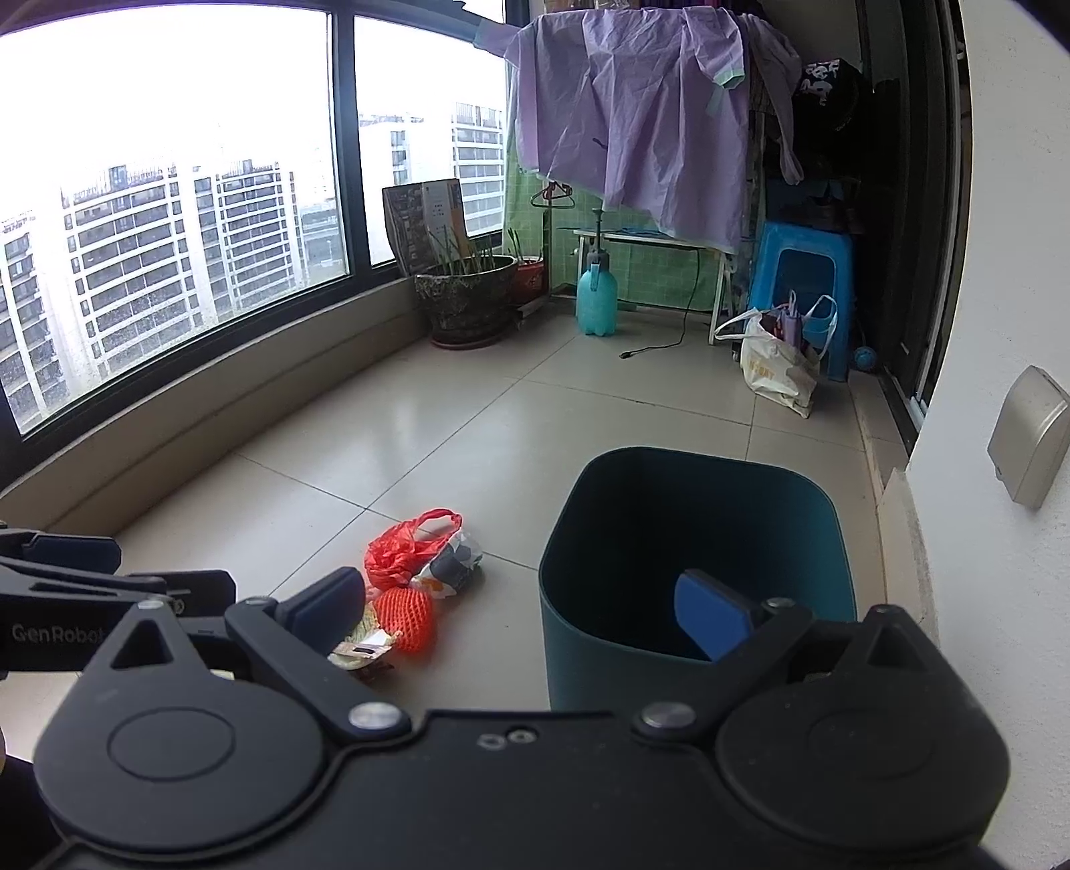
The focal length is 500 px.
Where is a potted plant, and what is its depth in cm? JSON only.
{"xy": [462, 294], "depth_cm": 135.6}
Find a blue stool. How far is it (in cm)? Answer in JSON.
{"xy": [782, 237], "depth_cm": 113.7}
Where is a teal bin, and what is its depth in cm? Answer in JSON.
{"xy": [644, 514], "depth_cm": 45.3}
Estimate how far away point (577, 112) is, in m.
1.203
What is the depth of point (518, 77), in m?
1.232
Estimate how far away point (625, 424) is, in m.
1.038
